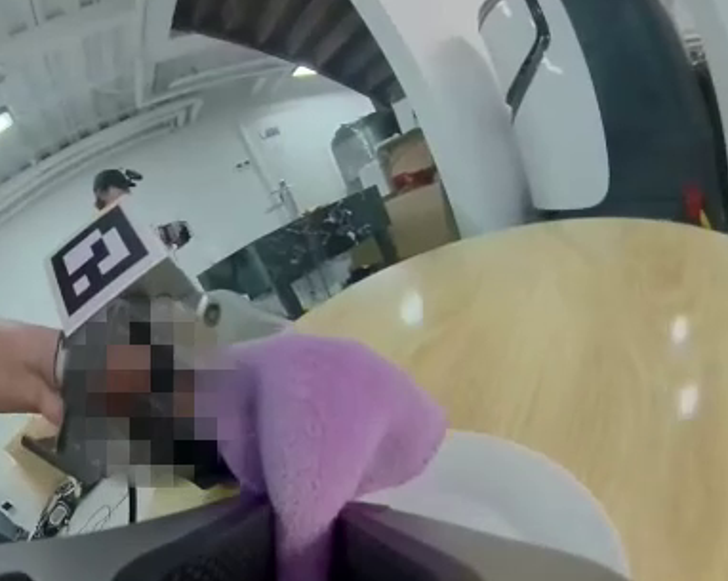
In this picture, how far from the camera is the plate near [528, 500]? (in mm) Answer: Roughly 89 millimetres
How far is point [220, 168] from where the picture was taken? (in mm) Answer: Roughly 2813 millimetres
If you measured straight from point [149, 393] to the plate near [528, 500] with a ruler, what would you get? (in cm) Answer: Roughly 17.2 centimetres
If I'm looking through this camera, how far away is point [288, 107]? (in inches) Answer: Roughly 127.7 inches
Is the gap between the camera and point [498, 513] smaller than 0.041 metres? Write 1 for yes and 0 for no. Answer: 0
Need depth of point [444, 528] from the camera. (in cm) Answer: Roughly 6.5 centimetres
